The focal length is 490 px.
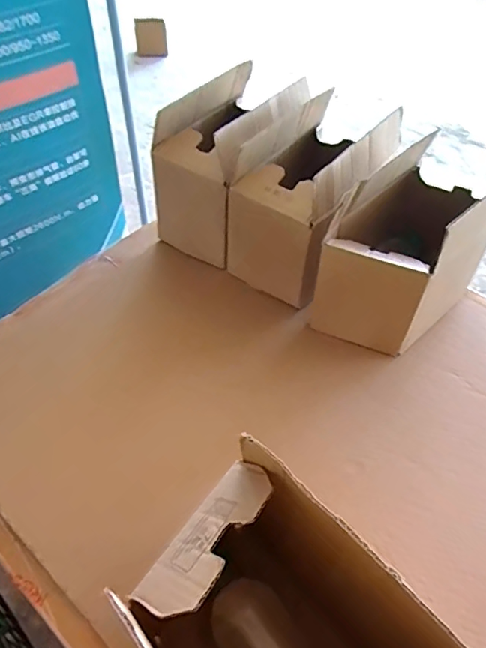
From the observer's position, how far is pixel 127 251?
2.587 feet

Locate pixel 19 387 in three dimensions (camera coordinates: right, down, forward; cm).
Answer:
(-28.3, 8.0, 62.5)

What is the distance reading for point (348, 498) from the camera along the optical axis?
0.556 meters

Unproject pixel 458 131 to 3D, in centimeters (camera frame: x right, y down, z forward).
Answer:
(109.5, -97.7, 250.5)

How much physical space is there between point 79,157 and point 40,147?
8.0 centimetres

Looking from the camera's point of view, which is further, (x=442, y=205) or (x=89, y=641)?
(x=442, y=205)

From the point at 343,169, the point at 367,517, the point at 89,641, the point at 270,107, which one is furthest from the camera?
the point at 270,107

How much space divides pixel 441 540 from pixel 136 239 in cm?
60.3

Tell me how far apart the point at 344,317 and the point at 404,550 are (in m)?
0.293

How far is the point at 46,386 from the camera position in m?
0.631

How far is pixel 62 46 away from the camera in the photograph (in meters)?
0.810

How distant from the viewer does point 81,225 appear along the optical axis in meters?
1.035

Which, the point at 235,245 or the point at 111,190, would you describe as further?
the point at 111,190

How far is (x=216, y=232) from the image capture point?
765 mm

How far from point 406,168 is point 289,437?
1.270 feet

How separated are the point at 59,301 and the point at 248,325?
0.277m

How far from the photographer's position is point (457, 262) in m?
0.602

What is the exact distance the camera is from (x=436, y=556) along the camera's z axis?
20.05 inches

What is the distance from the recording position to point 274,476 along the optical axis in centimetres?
36.1

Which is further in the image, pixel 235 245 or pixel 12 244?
pixel 12 244

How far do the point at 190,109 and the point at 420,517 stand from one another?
0.606 metres

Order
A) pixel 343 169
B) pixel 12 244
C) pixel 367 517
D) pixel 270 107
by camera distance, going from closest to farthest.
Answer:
pixel 367 517 < pixel 343 169 < pixel 270 107 < pixel 12 244

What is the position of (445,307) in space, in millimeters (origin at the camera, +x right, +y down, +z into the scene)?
(293, -24, 712)
